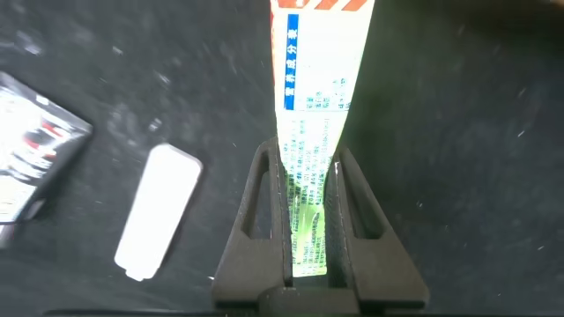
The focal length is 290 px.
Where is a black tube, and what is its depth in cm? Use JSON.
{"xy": [32, 163], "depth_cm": 21.1}
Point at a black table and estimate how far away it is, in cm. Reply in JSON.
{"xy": [467, 158], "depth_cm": 19.0}
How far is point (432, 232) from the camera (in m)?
0.212
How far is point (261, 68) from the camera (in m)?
0.187
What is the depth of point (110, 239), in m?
0.257
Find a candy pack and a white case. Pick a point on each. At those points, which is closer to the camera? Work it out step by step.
Candy pack: at (311, 131), depth ≈ 9.8 cm
White case: at (159, 211), depth ≈ 22.8 cm
Compare the depths: 9.8 < 22.8
Closer: candy pack
